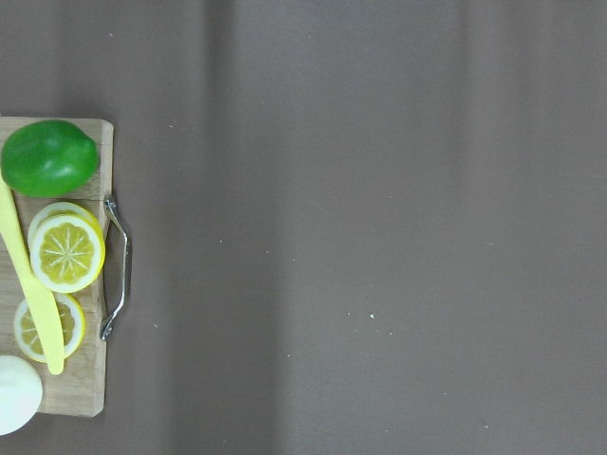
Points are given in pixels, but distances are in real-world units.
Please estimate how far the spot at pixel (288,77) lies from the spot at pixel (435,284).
Estimated: 8.0 inches.
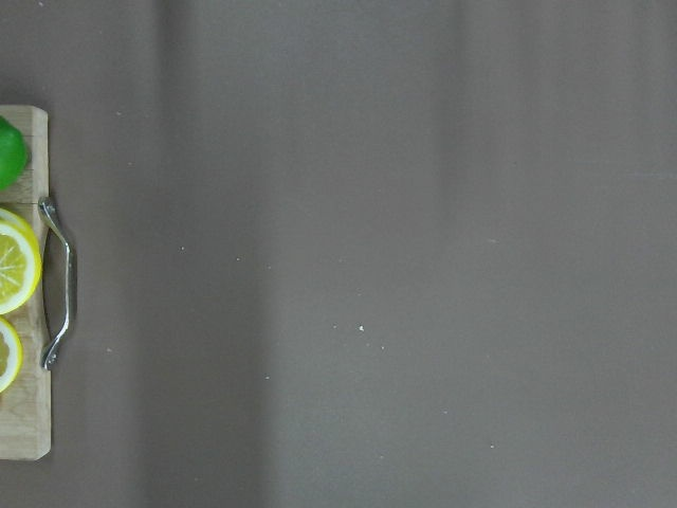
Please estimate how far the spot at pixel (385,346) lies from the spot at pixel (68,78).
Estimated: 11.3 inches.
